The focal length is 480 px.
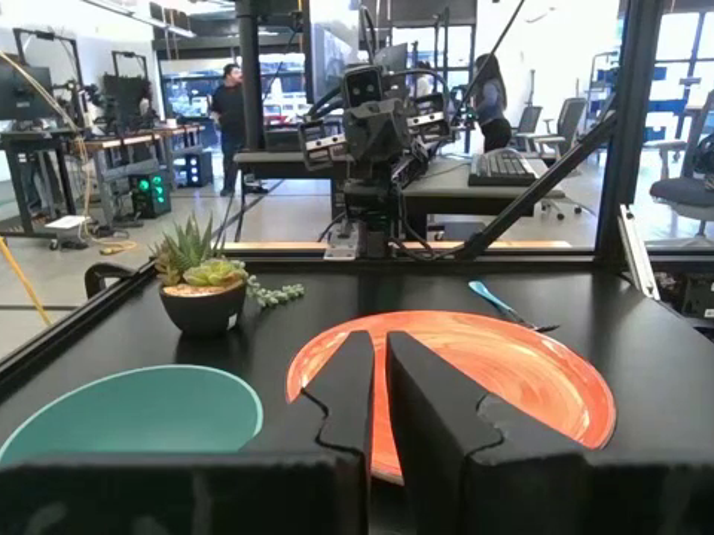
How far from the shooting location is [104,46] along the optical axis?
15.905ft

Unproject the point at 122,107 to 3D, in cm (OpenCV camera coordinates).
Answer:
(-216.0, -147.0, 433.3)

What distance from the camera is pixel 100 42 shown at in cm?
480.5

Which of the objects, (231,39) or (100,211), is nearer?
(100,211)

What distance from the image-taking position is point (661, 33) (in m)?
0.660

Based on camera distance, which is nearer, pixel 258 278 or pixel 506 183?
pixel 258 278

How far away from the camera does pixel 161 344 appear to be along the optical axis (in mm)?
539

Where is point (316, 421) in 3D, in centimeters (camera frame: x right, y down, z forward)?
(-0.6, 2.1, 6.5)

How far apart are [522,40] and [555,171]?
12.444 feet

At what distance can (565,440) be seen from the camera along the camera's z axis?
61 millimetres

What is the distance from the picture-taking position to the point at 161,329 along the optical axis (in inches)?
22.75

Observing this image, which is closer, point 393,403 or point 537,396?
point 393,403

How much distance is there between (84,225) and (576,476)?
4.625 meters

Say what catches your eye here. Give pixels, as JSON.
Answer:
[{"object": "plate", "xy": [497, 388]}]

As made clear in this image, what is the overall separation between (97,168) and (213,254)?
4247 mm

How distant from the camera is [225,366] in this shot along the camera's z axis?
0.489m

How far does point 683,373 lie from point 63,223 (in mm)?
4514

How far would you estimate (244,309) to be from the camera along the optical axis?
0.630 meters
